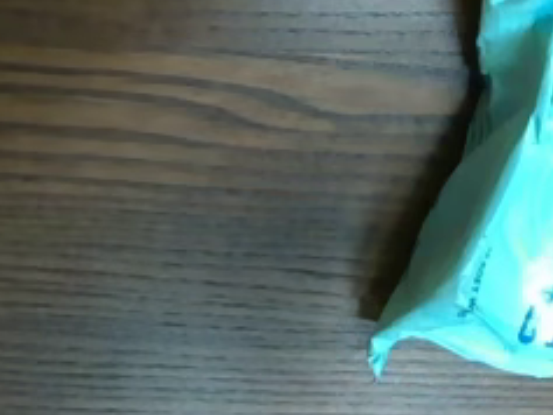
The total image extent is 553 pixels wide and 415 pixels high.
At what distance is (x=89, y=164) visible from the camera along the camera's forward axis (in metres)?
0.194

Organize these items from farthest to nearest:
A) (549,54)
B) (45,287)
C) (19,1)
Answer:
1. (45,287)
2. (19,1)
3. (549,54)

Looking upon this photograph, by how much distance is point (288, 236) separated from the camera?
7.94 inches

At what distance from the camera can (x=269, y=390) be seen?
0.716 feet

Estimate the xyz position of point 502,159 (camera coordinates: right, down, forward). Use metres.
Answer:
(0.052, -0.011, 0.168)

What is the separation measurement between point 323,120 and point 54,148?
0.219 feet

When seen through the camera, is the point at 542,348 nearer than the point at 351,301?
Yes

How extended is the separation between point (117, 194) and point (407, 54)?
81 millimetres

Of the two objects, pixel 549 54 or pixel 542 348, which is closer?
pixel 549 54

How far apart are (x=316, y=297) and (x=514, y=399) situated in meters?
0.069

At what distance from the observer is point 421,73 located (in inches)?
7.34

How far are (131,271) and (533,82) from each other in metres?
0.112

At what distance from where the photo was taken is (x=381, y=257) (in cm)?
20.4

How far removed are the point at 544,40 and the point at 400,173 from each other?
0.174 feet

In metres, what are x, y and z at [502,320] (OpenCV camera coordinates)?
(0.054, 0.027, 0.178)

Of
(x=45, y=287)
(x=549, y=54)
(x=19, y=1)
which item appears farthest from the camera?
(x=45, y=287)

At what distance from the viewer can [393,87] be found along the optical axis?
18.8cm

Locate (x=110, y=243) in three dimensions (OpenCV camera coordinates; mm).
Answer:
(-42, 9, 202)

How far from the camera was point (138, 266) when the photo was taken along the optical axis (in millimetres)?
204

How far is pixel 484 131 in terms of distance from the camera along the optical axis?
181mm

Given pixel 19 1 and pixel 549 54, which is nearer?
pixel 549 54

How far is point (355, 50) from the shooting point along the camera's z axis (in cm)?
18.4

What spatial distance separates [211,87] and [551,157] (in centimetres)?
8.3
